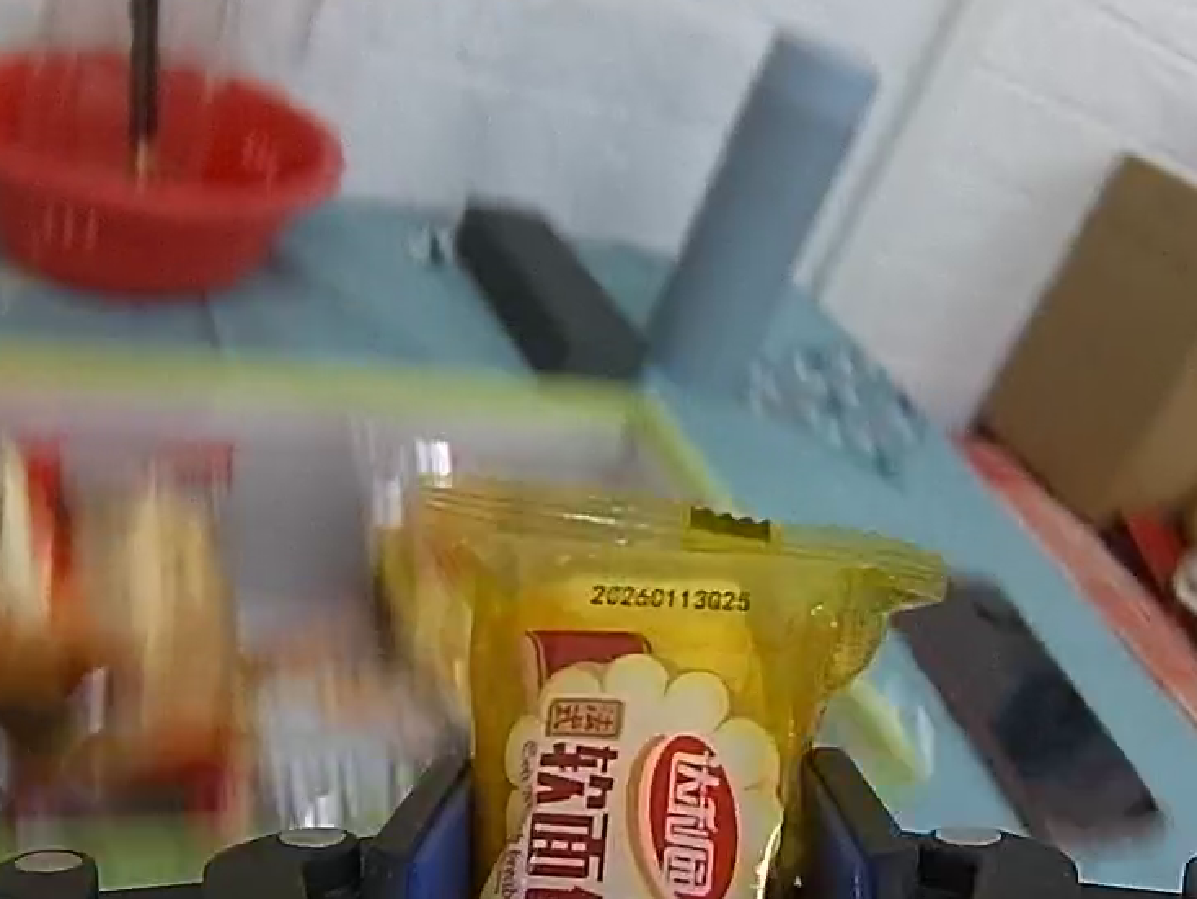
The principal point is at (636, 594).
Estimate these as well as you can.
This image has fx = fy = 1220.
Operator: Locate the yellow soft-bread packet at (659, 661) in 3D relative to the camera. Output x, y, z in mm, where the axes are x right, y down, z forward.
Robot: (1, 17, 127)
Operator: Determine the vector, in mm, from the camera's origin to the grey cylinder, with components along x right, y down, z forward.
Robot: (73, -190, 567)
